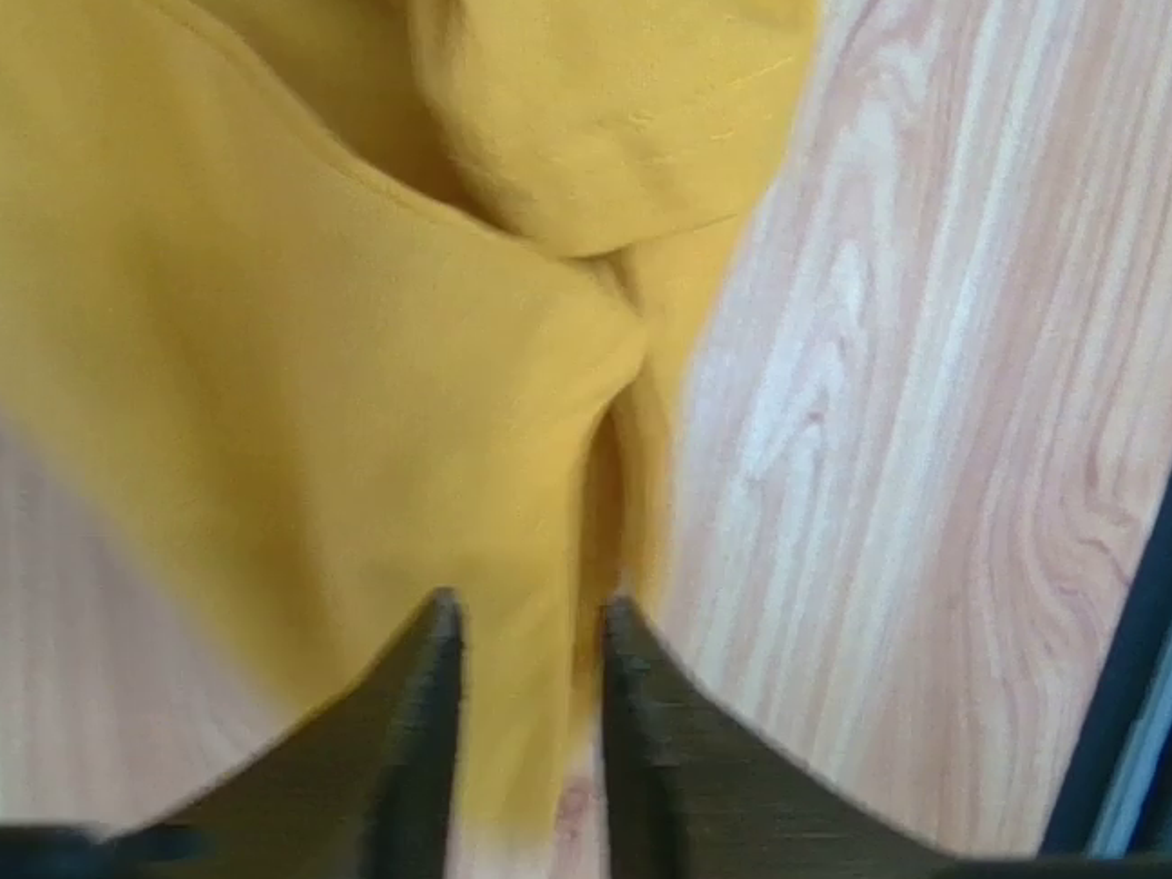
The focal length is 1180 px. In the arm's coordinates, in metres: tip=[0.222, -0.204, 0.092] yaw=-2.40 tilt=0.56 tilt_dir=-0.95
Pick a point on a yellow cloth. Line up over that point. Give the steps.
Yellow cloth: at (274, 107)
Where the gripper would land: (513, 514)
Gap right in the image ≈ -0.037 m
Gap up in the image ≈ 0.062 m
Image right, in the arm's axes = (cos(yaw), sin(yaw)) = (cos(-2.40), sin(-2.40)) = (-0.737, -0.675)
Image up, in the arm's axes = (-sin(yaw), cos(yaw)) = (0.675, -0.737)
Move = gap right · image right + gap up · image up = -0.037 · (-0.737, -0.675) + 0.062 · (0.675, -0.737) = (0.069, -0.021) m
Goal = tip + move = (0.222, -0.204) + (0.069, -0.021) = (0.291, -0.225) m
Distance to move = √(0.069² + (-0.021)²) = 0.072 m
Lined up before moving (within 0.02 m)? 0.072 ≥ 0.02, so no
